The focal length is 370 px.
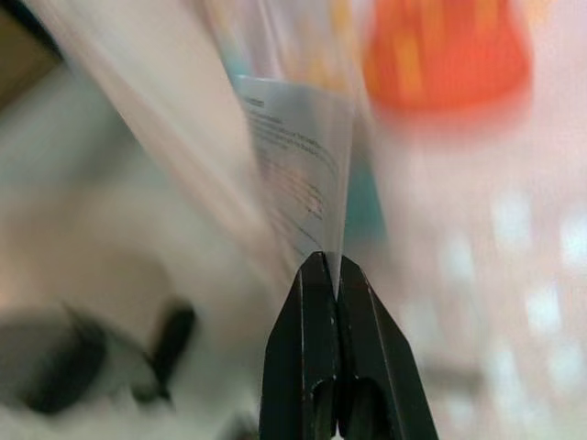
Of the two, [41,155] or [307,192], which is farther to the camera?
[41,155]

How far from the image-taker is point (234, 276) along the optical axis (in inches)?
32.19

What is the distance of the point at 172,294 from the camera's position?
0.825m

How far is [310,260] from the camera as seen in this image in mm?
92

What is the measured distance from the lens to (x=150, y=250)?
84.0 centimetres

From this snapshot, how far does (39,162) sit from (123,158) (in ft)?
0.672

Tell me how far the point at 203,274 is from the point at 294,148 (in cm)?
75.3

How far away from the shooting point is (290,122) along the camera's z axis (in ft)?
0.387

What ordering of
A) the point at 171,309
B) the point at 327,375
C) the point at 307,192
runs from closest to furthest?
the point at 327,375 < the point at 307,192 < the point at 171,309

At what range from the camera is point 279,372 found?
0.217 feet

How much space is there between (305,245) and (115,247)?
2.752 feet

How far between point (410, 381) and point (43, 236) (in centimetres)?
99.1

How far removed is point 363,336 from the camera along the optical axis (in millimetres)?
72

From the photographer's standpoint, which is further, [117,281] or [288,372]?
[117,281]

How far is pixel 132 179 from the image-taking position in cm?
85.7

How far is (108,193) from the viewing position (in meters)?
0.858

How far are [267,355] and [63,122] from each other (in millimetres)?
1002

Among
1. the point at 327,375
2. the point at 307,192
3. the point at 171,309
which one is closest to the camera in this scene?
the point at 327,375

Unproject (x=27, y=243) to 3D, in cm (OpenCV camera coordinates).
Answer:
(-61.8, 7.1, 85.1)

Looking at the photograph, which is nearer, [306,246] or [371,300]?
[371,300]

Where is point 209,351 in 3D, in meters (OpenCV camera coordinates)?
(-0.182, 0.303, 0.802)

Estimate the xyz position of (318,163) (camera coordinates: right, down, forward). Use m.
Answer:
(0.007, -0.014, 0.102)

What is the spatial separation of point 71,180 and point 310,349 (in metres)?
0.960
